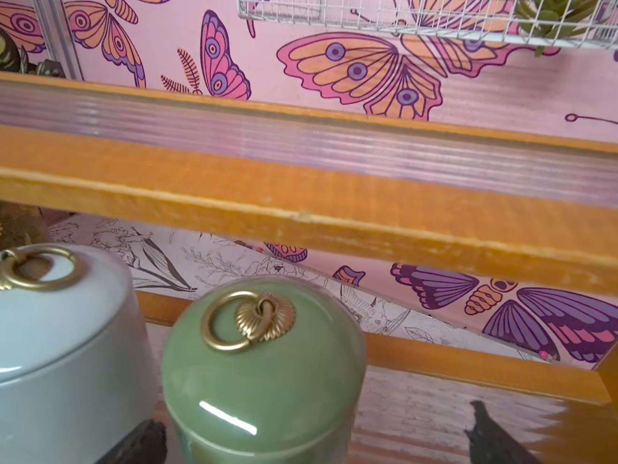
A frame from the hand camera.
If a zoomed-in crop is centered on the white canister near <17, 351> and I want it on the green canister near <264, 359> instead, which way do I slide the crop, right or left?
right
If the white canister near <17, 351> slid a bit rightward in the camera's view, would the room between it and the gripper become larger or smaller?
smaller
